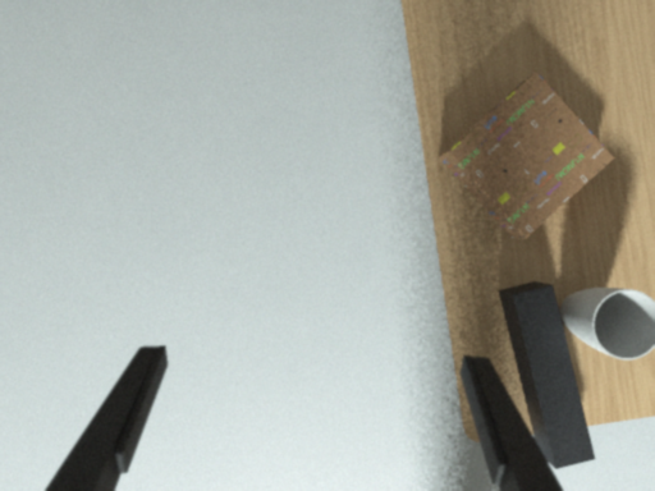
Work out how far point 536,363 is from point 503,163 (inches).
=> Roughly 6.3 in.
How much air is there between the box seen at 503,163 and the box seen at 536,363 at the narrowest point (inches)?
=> Roughly 1.6 in.
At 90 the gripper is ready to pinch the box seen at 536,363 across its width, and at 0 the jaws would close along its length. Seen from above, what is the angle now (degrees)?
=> Roughly 74°.
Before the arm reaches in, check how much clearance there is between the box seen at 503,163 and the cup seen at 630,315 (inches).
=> Roughly 2.4 in.
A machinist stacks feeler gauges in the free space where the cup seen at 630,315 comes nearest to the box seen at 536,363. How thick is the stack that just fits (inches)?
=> Roughly 0.3 in.
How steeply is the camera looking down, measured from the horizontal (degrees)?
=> Roughly 89°.
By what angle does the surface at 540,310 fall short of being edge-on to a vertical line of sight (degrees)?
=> Roughly 90°.
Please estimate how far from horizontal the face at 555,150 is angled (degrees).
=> Roughly 0°.
